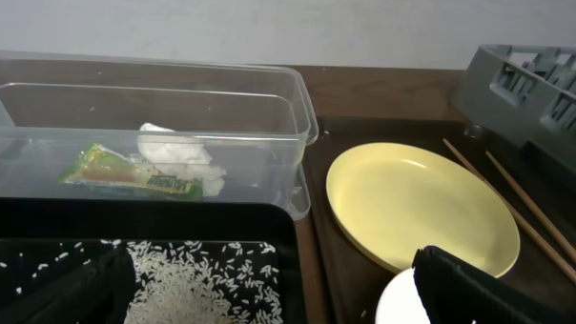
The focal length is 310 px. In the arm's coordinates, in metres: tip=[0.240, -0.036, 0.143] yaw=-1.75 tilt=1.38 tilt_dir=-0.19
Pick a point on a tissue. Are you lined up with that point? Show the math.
Tissue: at (175, 151)
Spot straight below the gripper: below the picture
Gap right in the picture: about -0.069 m
Gap up in the picture: about 0.137 m
Picture right, in the arm's axes = (cos(yaw), sin(yaw)) = (cos(-1.75), sin(-1.75)) = (-0.178, -0.984)
Picture up, in the arm's axes = (-sin(yaw), cos(yaw)) = (0.984, -0.178)
Move = gap right * picture right + gap up * picture up = -0.069 * (-0.178, -0.984) + 0.137 * (0.984, -0.178) = (0.147, 0.044) m
Target = tip + move = (0.240, -0.036) + (0.147, 0.044) = (0.387, 0.008) m
Distance to move = sqrt(0.147^2 + 0.044^2) = 0.153 m
Lined up (within 0.02 m)? 0.153 >= 0.02, so no
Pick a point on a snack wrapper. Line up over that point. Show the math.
Snack wrapper: at (123, 170)
Spot straight below the gripper: below the picture
Gap right in the picture: about -0.113 m
Gap up in the picture: about 0.135 m
Picture right, in the arm's axes = (cos(yaw), sin(yaw)) = (cos(-1.75), sin(-1.75)) = (-0.178, -0.984)
Picture up, in the arm's axes = (-sin(yaw), cos(yaw)) = (0.984, -0.178)
Move = gap right * picture right + gap up * picture up = -0.113 * (-0.178, -0.984) + 0.135 * (0.984, -0.178) = (0.153, 0.087) m
Target = tip + move = (0.240, -0.036) + (0.153, 0.087) = (0.393, 0.051) m
Distance to move = sqrt(0.153^2 + 0.087^2) = 0.176 m
Lined up before moving (within 0.02 m)? 0.176 >= 0.02, so no
